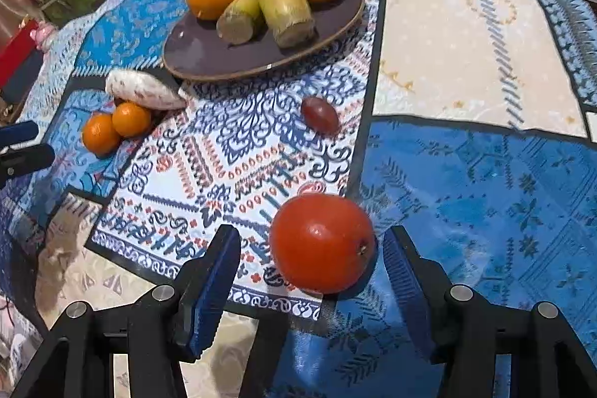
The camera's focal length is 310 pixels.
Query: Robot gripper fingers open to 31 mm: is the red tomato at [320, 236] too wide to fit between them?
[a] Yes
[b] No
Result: [a]
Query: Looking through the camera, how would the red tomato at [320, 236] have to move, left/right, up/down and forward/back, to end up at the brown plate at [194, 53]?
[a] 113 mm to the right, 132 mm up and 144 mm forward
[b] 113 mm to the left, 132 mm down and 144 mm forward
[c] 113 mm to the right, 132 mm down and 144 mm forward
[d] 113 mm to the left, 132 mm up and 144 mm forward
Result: [d]
